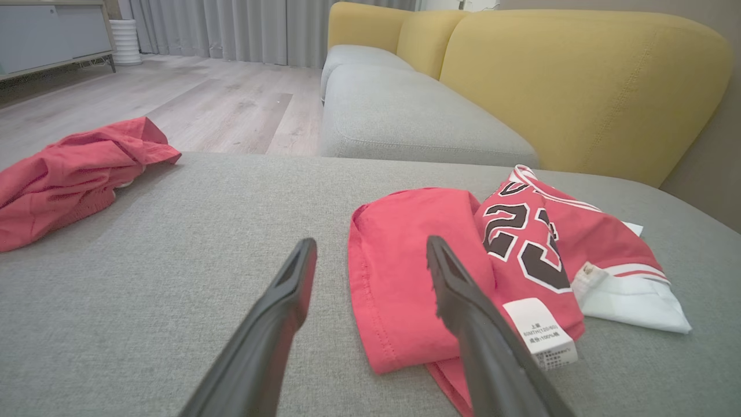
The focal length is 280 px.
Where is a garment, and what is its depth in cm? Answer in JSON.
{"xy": [58, 186], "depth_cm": 23.1}
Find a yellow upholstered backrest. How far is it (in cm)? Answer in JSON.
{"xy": [603, 81], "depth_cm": 62.1}
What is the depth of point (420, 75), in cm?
139.0
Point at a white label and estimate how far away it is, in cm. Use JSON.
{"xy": [549, 342], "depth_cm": 16.0}
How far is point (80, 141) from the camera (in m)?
0.271
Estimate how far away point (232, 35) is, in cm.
314.3
